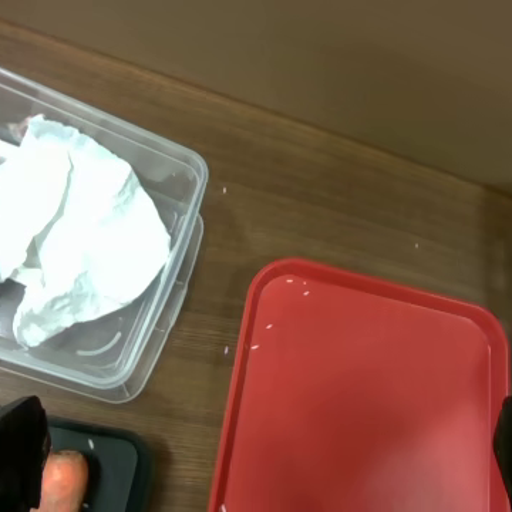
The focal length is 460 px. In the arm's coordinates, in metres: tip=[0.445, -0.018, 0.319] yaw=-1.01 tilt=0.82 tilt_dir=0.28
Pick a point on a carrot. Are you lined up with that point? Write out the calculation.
Carrot: at (64, 482)
Going straight down, the gripper lands at: (159, 410)
Offset right in the image: about -0.065 m
Offset up in the image: about -0.050 m
Image right, in the arm's axes = (cos(yaw), sin(yaw)) = (cos(-1.01), sin(-1.01)) = (0.532, -0.847)
Image up, in the arm's axes = (-sin(yaw), cos(yaw)) = (0.847, 0.532)
Move = offset right * image right + offset up * image up = -0.065 * (0.532, -0.847) + (-0.050) * (0.847, 0.532) = (-0.077, 0.028) m
Goal = tip + move = (0.445, -0.018) + (-0.077, 0.028) = (0.368, 0.010) m
Length of the move = sqrt((-0.077)^2 + 0.028^2) = 0.082 m
Lined up (within 0.02 m)? 0.082 >= 0.02, so no
